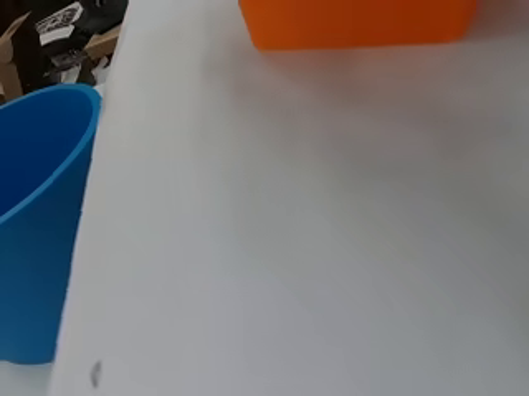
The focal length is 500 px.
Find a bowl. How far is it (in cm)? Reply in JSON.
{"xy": [38, 223], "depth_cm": 26.7}
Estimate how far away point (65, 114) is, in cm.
37.9
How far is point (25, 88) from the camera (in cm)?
140.5
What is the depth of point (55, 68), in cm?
155.9
